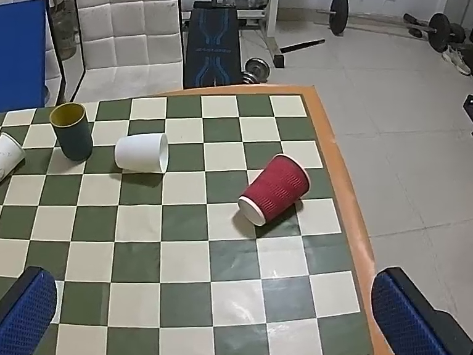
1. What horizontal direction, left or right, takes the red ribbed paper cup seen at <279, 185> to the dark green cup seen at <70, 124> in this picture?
left
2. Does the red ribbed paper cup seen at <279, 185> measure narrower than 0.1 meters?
yes
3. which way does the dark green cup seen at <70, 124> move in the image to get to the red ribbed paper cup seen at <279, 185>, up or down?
down
